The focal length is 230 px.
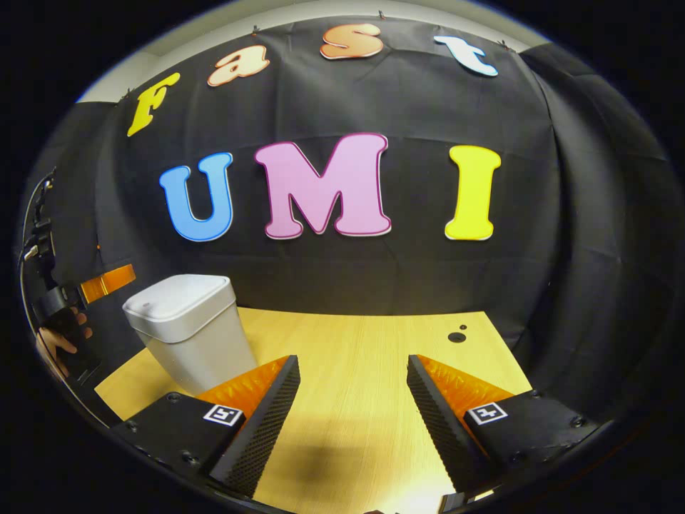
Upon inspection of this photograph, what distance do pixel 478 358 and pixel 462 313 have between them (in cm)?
24.2

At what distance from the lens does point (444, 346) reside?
1.775 feet

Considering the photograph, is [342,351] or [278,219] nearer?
[342,351]

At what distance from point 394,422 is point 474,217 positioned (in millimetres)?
600

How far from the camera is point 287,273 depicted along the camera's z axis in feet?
2.280

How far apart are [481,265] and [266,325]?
720 millimetres

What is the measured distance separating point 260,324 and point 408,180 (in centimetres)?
67.2

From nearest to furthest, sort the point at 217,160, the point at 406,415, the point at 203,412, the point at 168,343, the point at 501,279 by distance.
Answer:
the point at 203,412
the point at 168,343
the point at 406,415
the point at 217,160
the point at 501,279

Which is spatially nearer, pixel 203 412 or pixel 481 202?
pixel 203 412

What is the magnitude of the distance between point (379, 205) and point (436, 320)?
449mm

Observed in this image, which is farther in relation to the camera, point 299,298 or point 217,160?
point 299,298

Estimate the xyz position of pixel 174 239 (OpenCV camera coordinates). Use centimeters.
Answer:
(-61.9, -7.9, 67.0)

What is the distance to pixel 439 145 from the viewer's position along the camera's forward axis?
48.4cm

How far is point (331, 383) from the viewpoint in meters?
0.447

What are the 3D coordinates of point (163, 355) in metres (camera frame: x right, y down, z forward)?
(-0.333, 0.202, 0.285)

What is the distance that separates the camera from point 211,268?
2.384 ft

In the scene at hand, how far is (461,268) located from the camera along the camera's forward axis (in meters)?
0.615

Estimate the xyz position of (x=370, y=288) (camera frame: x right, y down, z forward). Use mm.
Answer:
(86, 107, 682)

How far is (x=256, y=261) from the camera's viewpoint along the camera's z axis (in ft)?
2.265

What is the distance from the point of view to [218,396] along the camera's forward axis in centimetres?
8.0

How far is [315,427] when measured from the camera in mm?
321

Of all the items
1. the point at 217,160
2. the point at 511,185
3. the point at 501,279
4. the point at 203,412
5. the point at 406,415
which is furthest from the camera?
the point at 501,279

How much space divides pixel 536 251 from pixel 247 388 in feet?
2.751
